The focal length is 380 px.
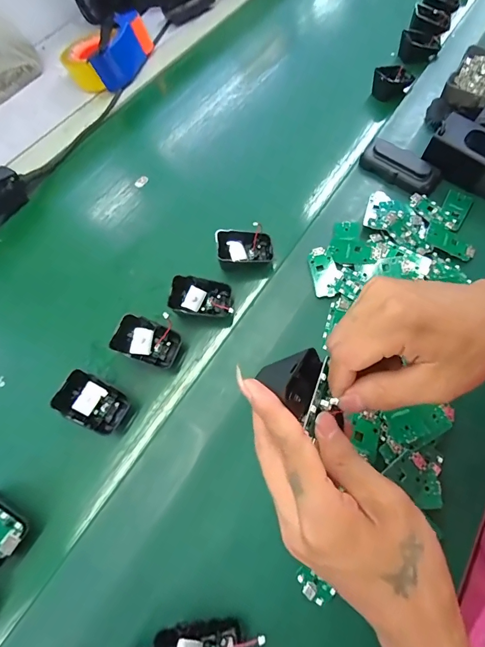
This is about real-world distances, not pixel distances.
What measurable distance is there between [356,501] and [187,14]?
2.829ft

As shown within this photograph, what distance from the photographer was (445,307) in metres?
0.210

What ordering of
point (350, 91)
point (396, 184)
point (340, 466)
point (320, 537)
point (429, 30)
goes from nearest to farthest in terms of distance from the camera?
point (320, 537) < point (340, 466) < point (396, 184) < point (429, 30) < point (350, 91)

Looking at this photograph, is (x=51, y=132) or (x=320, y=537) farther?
(x=51, y=132)

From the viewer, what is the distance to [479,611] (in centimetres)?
35.5

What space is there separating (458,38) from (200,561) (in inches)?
32.71

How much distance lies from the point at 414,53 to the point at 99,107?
21.69 inches

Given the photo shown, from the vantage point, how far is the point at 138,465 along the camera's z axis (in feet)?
1.314

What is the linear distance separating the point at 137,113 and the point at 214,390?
1.830 ft

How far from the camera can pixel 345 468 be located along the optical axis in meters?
0.226

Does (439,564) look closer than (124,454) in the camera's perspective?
Yes

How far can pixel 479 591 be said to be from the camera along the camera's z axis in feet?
1.196

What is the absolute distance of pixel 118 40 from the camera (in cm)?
58.2

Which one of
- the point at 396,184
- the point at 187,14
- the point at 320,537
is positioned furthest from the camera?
the point at 187,14

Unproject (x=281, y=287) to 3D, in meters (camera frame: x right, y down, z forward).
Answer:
(0.049, -0.046, 0.445)

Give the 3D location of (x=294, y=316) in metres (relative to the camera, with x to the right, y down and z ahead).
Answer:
(0.063, -0.012, 0.435)

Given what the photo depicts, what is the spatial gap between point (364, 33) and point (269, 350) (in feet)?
3.149

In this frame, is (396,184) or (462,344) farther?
(396,184)

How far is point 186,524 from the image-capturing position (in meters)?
0.372

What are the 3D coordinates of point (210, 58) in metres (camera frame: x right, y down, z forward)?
(-0.078, -0.648, 0.837)

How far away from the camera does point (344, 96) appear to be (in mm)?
1005

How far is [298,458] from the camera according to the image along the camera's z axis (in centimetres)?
21.1

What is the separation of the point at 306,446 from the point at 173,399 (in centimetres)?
23.9
